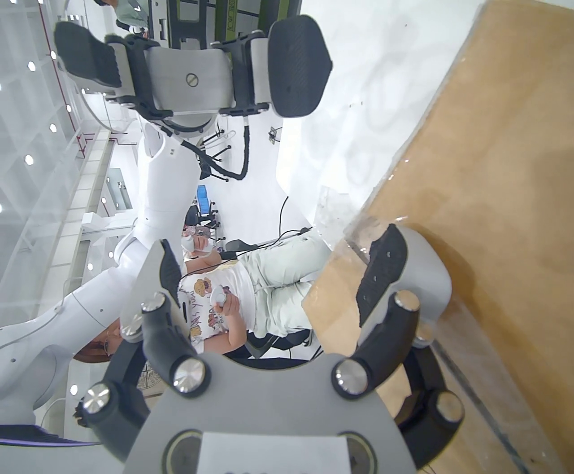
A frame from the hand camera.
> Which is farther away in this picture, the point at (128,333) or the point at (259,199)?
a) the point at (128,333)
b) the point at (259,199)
b
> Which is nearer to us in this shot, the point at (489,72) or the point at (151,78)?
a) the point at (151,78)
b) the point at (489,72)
b
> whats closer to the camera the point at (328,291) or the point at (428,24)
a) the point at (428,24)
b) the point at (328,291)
b
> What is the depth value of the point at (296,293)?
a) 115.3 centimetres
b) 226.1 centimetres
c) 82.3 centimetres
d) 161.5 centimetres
c
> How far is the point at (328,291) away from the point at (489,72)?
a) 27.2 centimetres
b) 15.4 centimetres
b
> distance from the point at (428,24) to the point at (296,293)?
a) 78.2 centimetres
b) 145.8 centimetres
a
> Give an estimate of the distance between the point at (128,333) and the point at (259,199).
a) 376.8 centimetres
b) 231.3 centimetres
b
